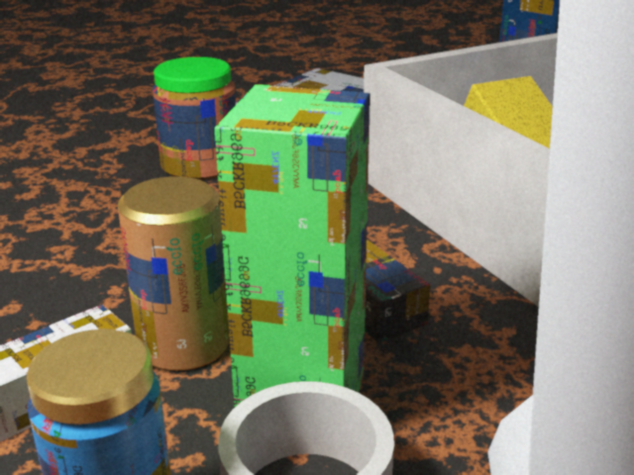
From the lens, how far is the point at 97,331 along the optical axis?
40.3 centimetres

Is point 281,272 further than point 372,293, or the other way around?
point 372,293

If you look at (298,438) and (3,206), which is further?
(3,206)

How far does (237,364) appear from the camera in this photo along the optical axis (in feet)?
1.61

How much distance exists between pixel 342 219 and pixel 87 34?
3.477ft

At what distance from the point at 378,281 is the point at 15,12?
3.803 feet

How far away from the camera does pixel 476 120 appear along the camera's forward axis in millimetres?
657

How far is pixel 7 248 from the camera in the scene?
0.72 m

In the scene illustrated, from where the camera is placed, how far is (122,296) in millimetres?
653

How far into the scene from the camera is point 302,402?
478 mm

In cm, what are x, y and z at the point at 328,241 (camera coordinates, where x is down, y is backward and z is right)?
(0.2, -43.5, 0.6)

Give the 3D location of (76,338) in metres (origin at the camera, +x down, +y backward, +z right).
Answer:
(0.049, -0.397, -0.117)

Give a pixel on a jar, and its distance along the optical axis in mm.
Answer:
(191, 114), 805 mm

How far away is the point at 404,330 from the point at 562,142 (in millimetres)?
379

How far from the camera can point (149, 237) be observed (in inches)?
20.25

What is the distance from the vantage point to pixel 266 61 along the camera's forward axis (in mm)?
1211

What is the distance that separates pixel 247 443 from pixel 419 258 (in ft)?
0.94

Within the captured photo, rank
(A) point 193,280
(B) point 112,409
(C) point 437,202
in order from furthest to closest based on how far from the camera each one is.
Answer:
(C) point 437,202, (A) point 193,280, (B) point 112,409

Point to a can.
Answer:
(176, 270)
